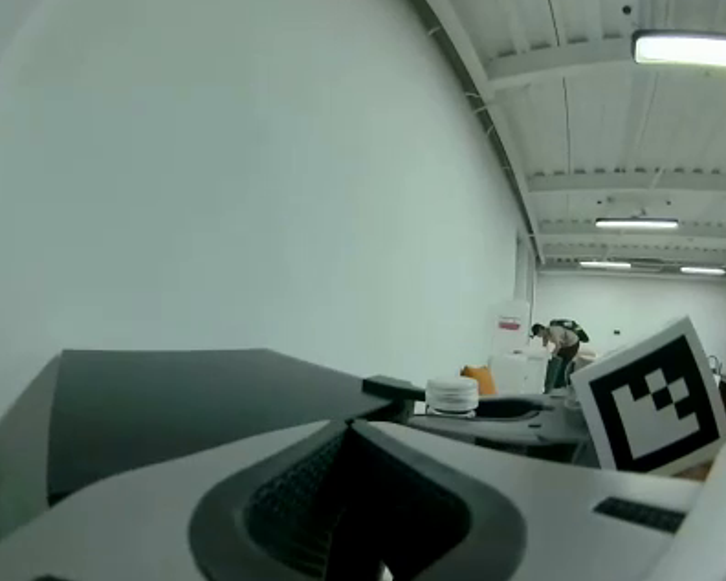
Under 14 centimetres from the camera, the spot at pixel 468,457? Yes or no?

Yes

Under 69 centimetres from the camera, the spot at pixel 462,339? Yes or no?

No

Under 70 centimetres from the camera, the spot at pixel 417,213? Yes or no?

No

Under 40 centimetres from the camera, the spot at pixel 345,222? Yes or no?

No

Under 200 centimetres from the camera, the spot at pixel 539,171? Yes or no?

No

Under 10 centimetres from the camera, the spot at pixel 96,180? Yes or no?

No

